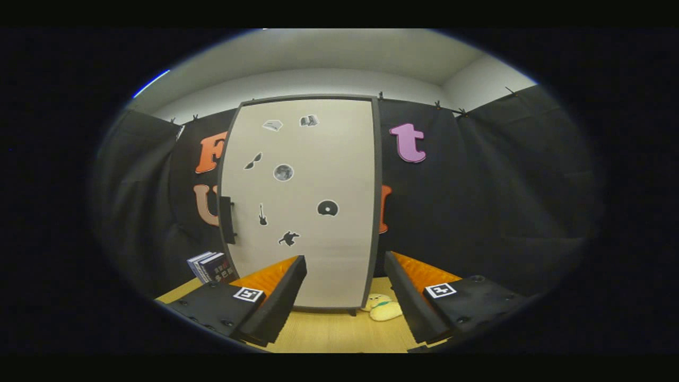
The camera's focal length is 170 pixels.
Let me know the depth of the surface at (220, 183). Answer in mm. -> Around 341 mm
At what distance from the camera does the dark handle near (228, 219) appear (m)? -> Around 0.341 m
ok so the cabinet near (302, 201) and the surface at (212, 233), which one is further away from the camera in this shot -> The surface at (212, 233)
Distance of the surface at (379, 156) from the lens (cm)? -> Around 36.1 cm
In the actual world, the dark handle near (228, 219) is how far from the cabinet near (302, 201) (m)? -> Around 0.191 m
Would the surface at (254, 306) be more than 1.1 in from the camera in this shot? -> Yes
